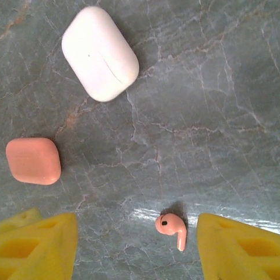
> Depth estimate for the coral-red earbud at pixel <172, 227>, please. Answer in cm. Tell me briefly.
The range from the camera to the coral-red earbud at pixel <172, 227> is 16.5 cm.
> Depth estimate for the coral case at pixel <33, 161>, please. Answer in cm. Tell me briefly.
The range from the camera to the coral case at pixel <33, 161> is 20.5 cm.
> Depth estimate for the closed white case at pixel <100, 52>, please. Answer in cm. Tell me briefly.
The range from the camera to the closed white case at pixel <100, 52> is 14.7 cm.
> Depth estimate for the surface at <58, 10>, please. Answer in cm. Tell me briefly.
The range from the camera to the surface at <58, 10> is 17.7 cm.
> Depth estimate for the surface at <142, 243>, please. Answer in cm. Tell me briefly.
The range from the camera to the surface at <142, 243> is 19.8 cm.
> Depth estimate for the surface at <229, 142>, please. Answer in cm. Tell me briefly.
The range from the camera to the surface at <229, 142> is 14.6 cm.
